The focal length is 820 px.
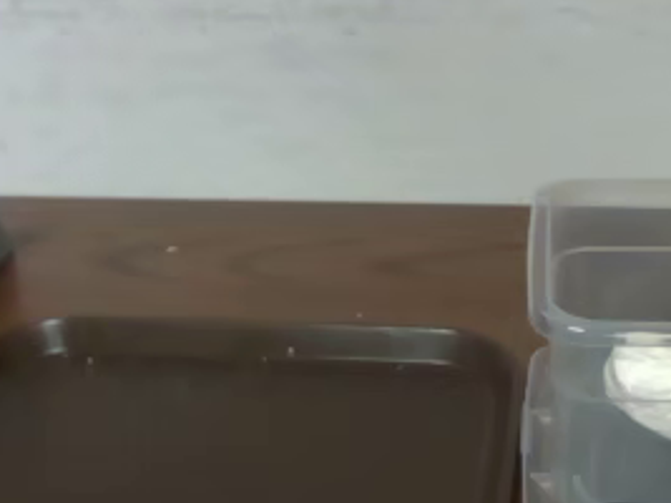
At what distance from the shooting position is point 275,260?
0.567 meters

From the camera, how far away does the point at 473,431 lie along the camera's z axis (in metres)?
0.376

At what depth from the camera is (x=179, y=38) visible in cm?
63.1

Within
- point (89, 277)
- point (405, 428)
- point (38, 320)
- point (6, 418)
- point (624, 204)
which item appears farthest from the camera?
point (89, 277)

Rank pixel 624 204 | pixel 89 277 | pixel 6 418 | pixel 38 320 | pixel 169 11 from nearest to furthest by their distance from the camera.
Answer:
pixel 624 204 < pixel 6 418 < pixel 38 320 < pixel 89 277 < pixel 169 11

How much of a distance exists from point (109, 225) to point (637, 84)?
0.396 meters

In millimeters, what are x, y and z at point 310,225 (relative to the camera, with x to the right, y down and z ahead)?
(-15, -18, 613)

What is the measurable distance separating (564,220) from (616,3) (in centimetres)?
23.7

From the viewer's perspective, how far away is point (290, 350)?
45.4cm

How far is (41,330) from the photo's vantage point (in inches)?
19.42

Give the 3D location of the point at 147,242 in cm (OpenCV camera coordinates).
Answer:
(-12.8, -0.5, 61.5)

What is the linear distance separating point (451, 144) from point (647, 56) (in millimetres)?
152

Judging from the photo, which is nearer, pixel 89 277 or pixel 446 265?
pixel 446 265

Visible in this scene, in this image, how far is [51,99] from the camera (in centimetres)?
68.2

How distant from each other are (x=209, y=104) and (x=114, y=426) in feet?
0.978

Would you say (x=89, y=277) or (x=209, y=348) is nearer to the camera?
(x=209, y=348)

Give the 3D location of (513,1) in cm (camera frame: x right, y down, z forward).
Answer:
(12.1, -16.7, 54.9)

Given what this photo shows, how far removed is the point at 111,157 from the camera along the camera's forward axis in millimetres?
689

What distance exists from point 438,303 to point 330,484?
0.533 ft

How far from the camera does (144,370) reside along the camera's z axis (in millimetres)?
460

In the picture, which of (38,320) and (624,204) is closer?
(624,204)

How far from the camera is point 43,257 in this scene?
611mm

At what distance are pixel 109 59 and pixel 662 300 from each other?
45.4 cm
